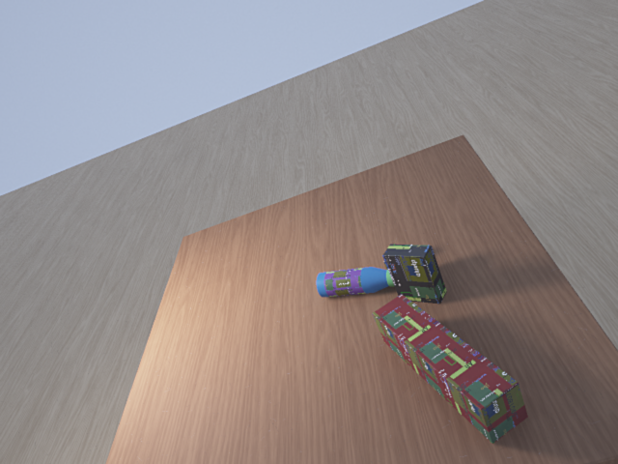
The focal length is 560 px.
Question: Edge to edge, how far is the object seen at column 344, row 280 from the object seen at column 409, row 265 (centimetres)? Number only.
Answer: 0.9

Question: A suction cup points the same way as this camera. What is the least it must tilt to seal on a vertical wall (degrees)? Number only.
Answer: 28

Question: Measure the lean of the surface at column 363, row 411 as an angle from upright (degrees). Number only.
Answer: 90

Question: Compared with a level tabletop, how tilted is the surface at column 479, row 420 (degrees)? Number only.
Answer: 89

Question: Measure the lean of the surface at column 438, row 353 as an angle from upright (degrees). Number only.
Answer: 90

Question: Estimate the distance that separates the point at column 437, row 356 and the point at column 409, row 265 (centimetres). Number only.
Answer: 18.3

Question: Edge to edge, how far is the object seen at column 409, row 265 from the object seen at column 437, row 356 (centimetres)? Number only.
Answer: 4.6

